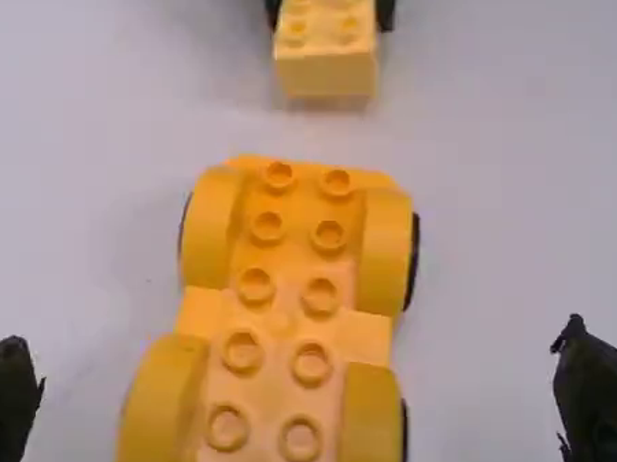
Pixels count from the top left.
[request] I need the offset from my fingertips to the yellow block at (327, 26) along my own left/right, up/down and forward/back axes. In cm, please. Roughly is fine.
[reply] right by 1 cm, then up by 4 cm, then forward by 10 cm
